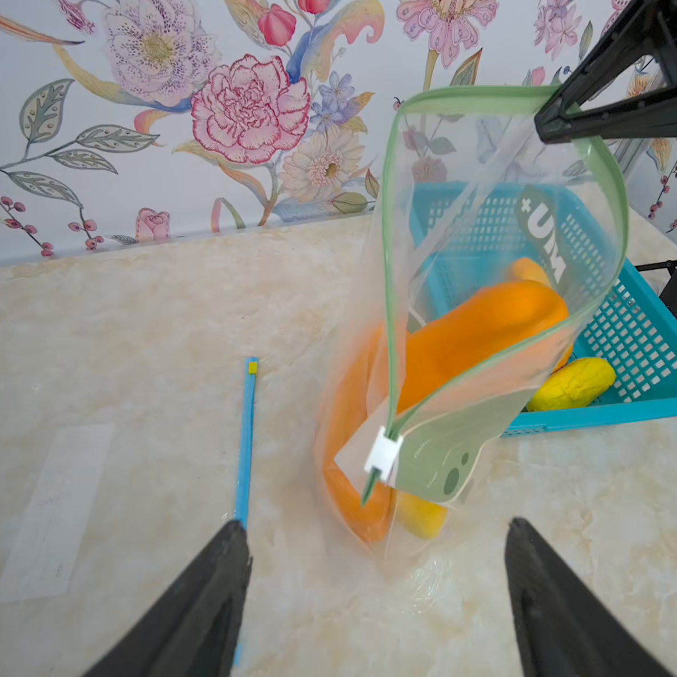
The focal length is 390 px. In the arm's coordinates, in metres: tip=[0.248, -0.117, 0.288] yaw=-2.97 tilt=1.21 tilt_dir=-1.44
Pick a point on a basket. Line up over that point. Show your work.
Basket: at (667, 400)
Going straight down, the gripper lands at: (344, 647)
Error right in the image ~ 0.273 m
Error up in the image ~ 0.155 m
Image right, in the arm's axes = (cos(yaw), sin(yaw)) = (cos(-2.97), sin(-2.97)) = (-0.985, -0.171)
Image up, in the arm's axes = (-sin(yaw), cos(yaw)) = (0.171, -0.985)
Move = error right * image right + error up * image up = 0.273 * (-0.985, -0.171) + 0.155 * (0.171, -0.985) = (-0.242, -0.199) m
New position = tip + move = (0.248, -0.117) + (-0.242, -0.199) = (0.006, -0.316) m
Length of the move = sqrt((-0.242)**2 + (-0.199)**2) = 0.313 m
Lined up already (within 0.02 m)? 0.313 >= 0.02, so no
